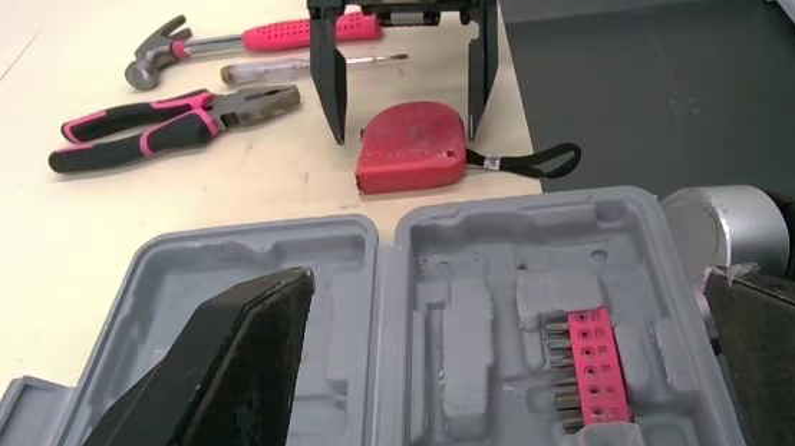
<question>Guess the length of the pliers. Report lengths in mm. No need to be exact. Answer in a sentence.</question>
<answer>The physical length of the pliers comes to roughly 149 mm.</answer>
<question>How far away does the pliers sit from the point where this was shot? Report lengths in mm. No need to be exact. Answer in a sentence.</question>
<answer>The camera sees the pliers at a depth of 338 mm.</answer>
